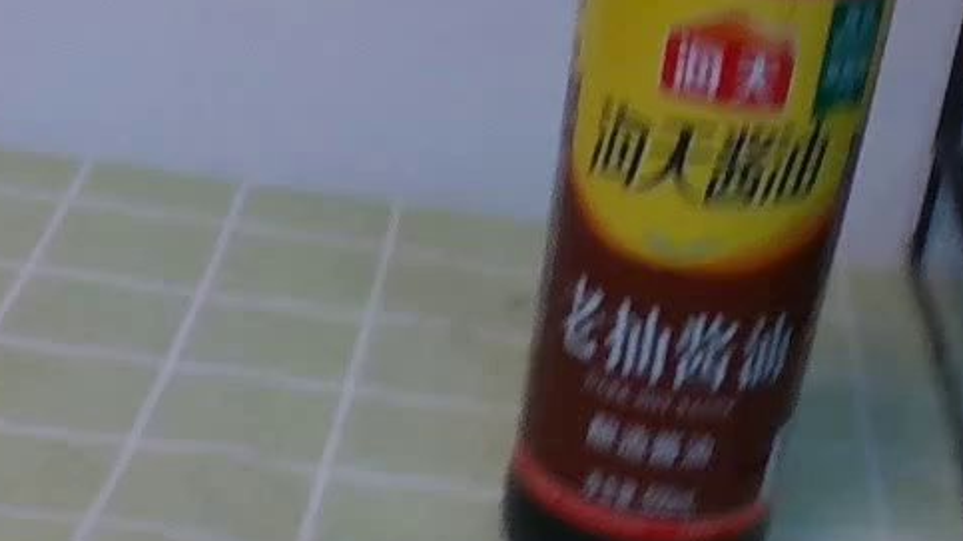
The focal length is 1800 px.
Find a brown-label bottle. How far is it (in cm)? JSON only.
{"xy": [730, 32], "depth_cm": 33.4}
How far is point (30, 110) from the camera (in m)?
0.56
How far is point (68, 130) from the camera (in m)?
0.57
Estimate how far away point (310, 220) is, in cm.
56.2
